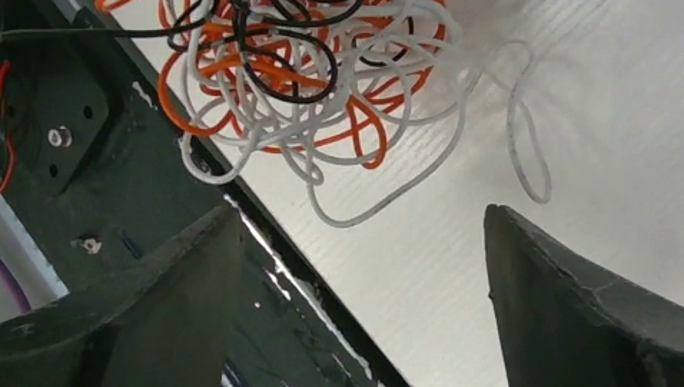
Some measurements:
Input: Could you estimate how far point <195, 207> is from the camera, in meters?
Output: 0.276 m
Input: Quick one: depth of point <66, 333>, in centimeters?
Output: 7.6 cm
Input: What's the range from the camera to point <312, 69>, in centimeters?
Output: 17.5 cm
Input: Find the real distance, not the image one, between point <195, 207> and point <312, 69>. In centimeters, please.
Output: 12.2 cm
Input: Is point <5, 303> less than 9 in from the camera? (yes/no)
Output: no
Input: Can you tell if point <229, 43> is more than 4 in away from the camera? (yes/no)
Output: yes
